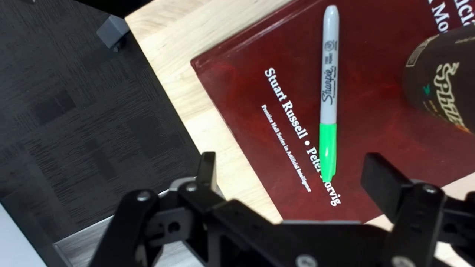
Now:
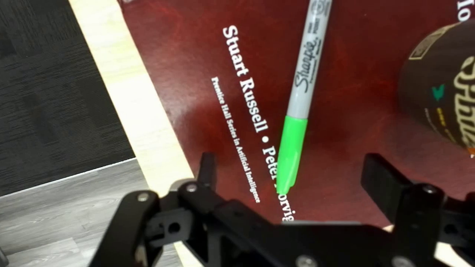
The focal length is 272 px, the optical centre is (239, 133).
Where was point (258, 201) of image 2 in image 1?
[309, 191]
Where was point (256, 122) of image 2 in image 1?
[298, 131]
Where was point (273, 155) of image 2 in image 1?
[315, 154]
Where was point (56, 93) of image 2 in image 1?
[112, 134]
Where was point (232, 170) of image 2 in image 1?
[286, 169]
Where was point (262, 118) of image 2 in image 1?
[302, 128]
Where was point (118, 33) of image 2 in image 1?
[188, 85]
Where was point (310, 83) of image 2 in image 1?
[333, 97]
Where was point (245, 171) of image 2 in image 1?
[296, 169]
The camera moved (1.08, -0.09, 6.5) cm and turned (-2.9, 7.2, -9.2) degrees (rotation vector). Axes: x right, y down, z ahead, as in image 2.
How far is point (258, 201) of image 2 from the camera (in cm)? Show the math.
Match in image 1: (309, 191)
Lens distortion: small
Corrected for the turn = (309, 191) rotated by (2.9, -7.2, 9.2) degrees = (264, 183)
Disparity in y = 183 - 201 = -18 px
Pixels from centre = 183 - 133 = 50 px
Depth = (focal length · move down - pixels from centre · move ahead) / disparity = (272 · (-0.09) - 50 · 6.5) / (-18) = (-24.48 - 325) / (-18) = -349.48 / (-18) = 19.4 cm
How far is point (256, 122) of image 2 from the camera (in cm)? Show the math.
Match in image 1: (298, 131)
Lens distortion: small
Corrected for the turn = (298, 131) rotated by (2.9, -7.2, 9.2) degrees = (264, 124)
Disparity in x = 264 - 256 = 8 px, too small to triangulate
Estimated depth ≈ 17.2 cm
